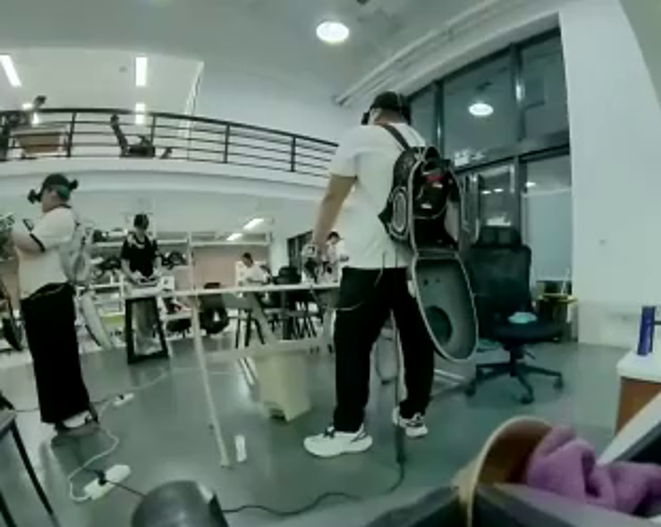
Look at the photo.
point 602,117 distance from viewpoint = 2.47 m
camera proximity point 481,290 vs point 555,77 = point 481,290
range to point 319,47 = 5.19 m
